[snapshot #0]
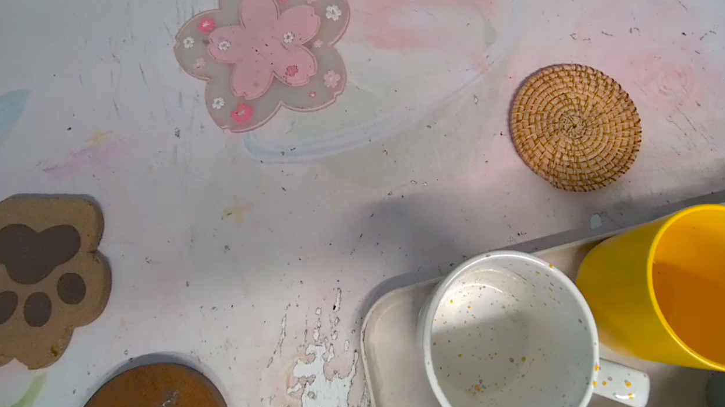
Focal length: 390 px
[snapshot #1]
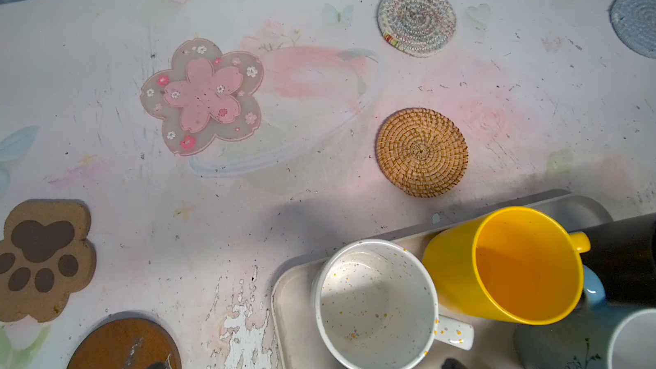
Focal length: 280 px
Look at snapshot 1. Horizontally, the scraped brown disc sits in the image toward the left.
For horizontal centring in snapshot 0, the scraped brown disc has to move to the right.
